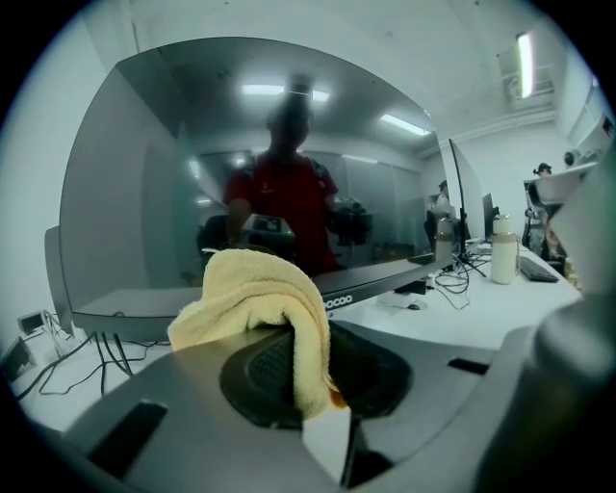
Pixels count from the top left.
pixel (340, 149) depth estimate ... 340 cm
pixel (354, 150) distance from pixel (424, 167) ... 190 cm
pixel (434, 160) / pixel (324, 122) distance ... 278 cm
